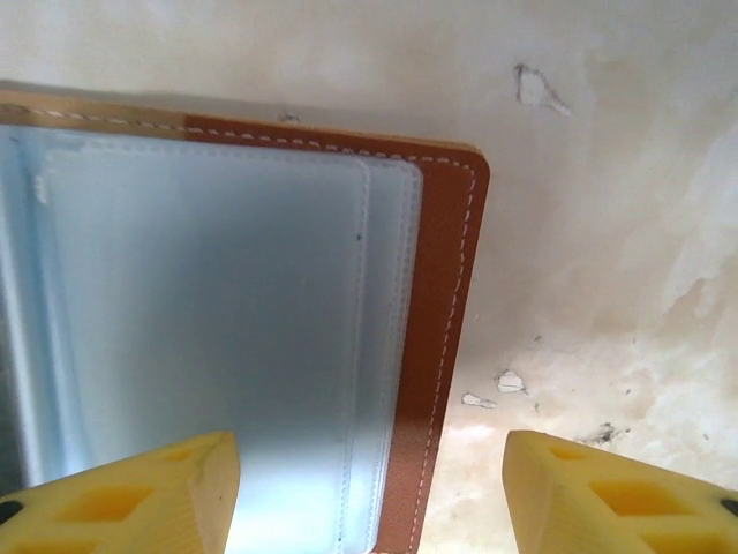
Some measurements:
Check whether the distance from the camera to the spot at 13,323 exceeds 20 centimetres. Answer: nope
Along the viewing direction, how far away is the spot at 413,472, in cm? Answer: 12.2 centimetres
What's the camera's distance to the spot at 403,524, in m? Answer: 0.128 metres
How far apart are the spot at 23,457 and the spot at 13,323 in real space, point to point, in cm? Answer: 3.2 centimetres
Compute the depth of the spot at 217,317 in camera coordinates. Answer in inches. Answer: 3.8 inches
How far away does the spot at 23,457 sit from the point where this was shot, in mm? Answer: 98 millimetres
